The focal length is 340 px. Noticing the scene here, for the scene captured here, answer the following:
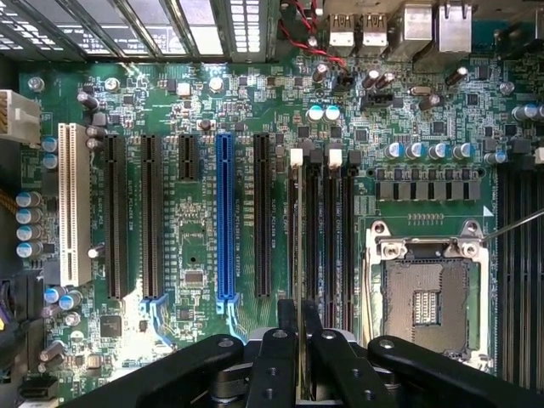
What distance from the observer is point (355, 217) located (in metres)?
0.194

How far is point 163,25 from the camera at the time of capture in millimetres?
156

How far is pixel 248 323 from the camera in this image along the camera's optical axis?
19.3 cm

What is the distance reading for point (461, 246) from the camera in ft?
0.628

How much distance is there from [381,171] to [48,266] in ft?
0.639

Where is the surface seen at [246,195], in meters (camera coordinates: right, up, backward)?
(-0.015, 0.007, -0.192)

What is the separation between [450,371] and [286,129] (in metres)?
0.143

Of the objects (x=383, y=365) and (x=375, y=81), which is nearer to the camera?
(x=383, y=365)

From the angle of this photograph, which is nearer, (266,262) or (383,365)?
(383,365)

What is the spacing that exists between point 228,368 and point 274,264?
10.0 centimetres

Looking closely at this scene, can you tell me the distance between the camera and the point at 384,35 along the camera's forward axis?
17.7cm

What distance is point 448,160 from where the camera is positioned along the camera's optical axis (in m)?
0.196

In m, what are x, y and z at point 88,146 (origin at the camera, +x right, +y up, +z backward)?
(-0.098, 0.033, -0.179)

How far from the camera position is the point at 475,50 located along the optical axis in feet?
0.635

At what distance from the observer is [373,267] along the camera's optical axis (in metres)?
0.194

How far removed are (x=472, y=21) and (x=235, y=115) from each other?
139 mm

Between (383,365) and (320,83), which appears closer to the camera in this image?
(383,365)
